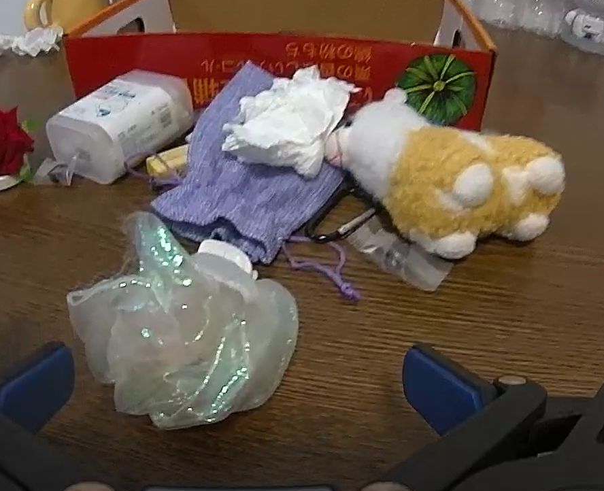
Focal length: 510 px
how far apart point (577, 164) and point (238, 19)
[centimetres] approx 40.0 centimetres
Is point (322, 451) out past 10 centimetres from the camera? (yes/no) yes
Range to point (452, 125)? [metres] It's about 0.360 metres away.
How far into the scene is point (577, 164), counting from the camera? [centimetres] About 35.0 centimetres from the camera.
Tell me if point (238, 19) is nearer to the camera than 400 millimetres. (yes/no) no
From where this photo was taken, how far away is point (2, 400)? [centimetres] Roughly 8.4 centimetres.
